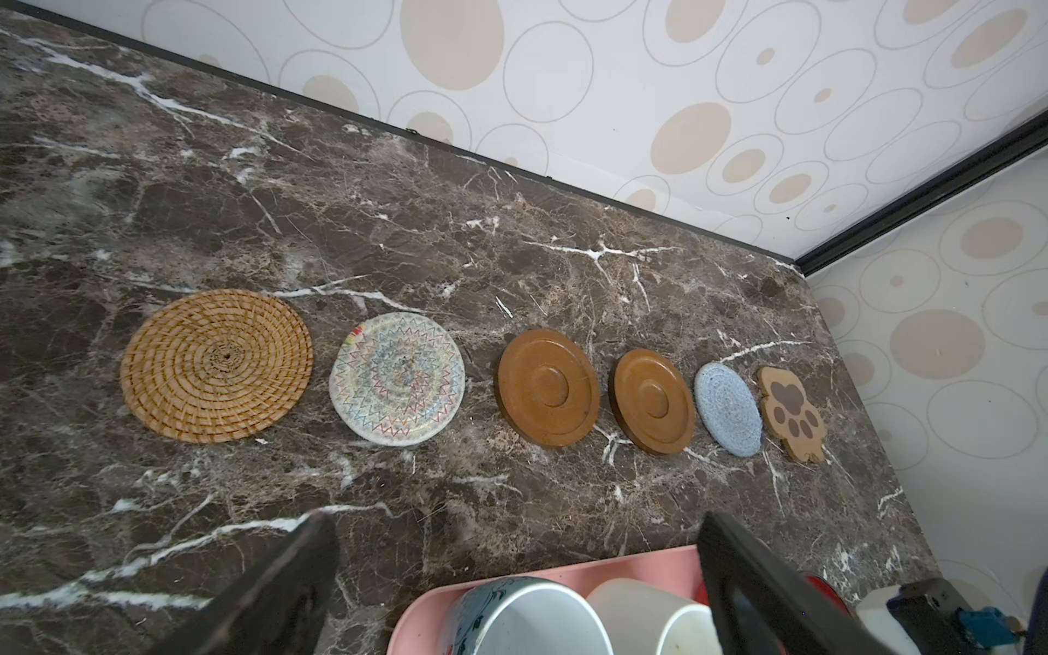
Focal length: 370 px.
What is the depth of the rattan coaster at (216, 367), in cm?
25.7
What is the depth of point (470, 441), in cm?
30.9
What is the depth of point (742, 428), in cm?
44.4
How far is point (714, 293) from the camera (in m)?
0.550
